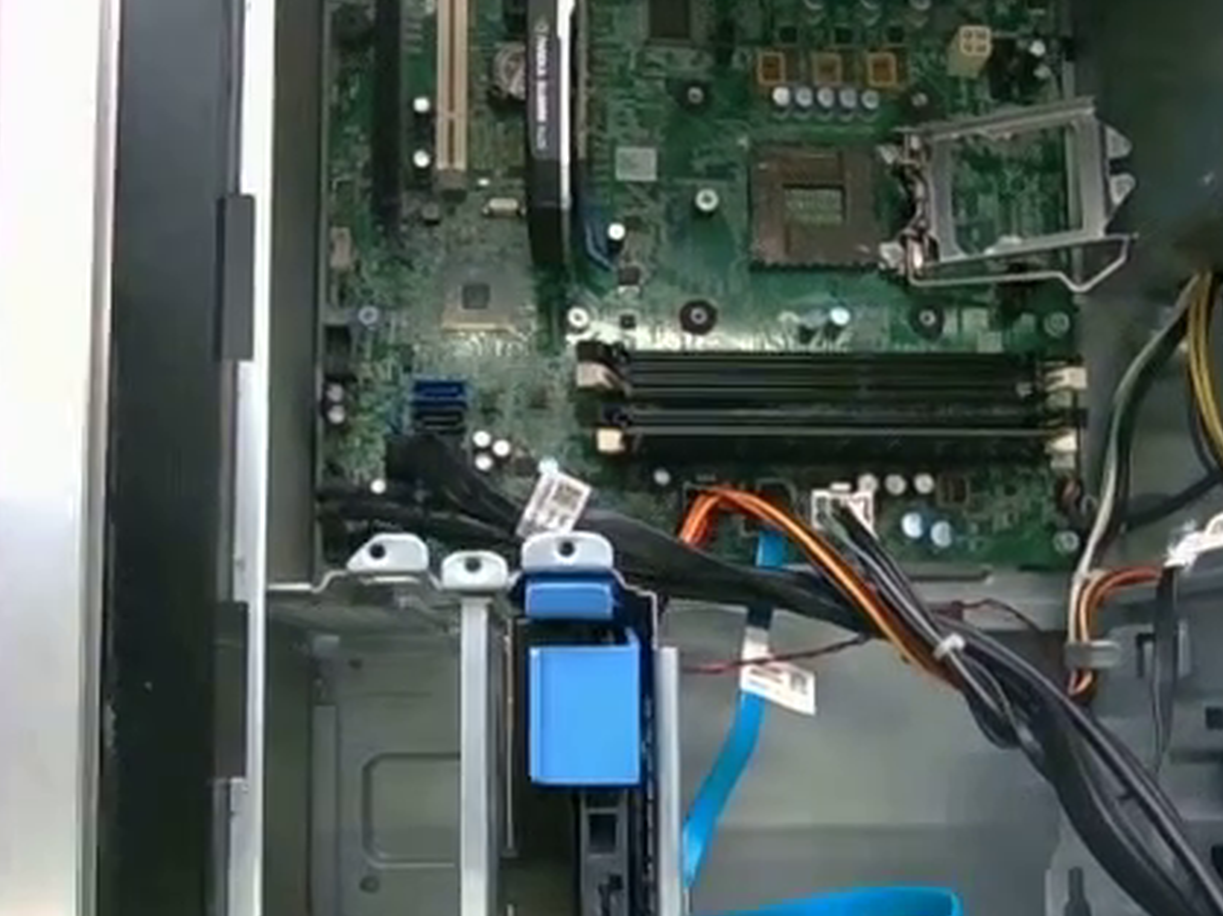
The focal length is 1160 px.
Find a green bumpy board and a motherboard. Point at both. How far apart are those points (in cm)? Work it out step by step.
Green bumpy board: at (745, 36), depth: about 38.1 cm
Motherboard: at (719, 182), depth: about 37.6 cm
Offset in the image plane: about 5.1 cm
Depth offset = 38.1 - 37.6 = 0.5 cm
Total distance = sqrt(offset in the image plane^2 + depth offset^2) = sqrt(5.1^2 + 0.5^2) = 5.1 cm
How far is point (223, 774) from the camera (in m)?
0.205
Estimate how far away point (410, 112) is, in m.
0.367
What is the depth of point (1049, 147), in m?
0.382
